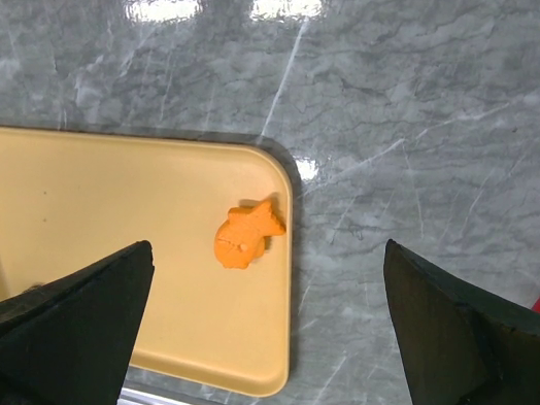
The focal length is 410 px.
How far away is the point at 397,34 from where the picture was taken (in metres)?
0.23

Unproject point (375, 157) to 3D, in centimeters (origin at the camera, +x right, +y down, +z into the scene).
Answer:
(6.8, -2.9, 25.8)

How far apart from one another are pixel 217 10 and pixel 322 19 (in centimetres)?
6.7

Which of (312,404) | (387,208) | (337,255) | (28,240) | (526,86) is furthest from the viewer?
(28,240)

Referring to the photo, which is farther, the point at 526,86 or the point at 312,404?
the point at 312,404

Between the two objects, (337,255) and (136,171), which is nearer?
(337,255)

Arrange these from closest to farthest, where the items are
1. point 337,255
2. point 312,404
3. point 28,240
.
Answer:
point 337,255, point 312,404, point 28,240

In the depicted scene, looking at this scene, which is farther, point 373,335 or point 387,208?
point 373,335

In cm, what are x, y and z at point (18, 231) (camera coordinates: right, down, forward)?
(-23.5, 2.7, 38.0)

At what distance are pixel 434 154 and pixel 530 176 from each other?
0.06m

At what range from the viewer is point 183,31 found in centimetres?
26.6

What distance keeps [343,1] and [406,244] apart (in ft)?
0.52

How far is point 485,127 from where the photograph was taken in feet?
0.76

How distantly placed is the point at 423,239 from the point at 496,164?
0.215ft

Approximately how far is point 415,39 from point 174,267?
0.24 m

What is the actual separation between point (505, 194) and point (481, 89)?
0.216 ft

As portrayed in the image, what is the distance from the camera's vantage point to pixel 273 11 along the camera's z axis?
9.63 inches

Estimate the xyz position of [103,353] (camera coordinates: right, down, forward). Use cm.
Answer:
(-4.5, 4.1, 11.0)

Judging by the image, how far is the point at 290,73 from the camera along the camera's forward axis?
0.837ft

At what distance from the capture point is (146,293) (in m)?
0.14

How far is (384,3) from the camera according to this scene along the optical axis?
0.23 meters

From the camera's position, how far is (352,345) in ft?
1.04

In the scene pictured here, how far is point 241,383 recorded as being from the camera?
1.175 ft
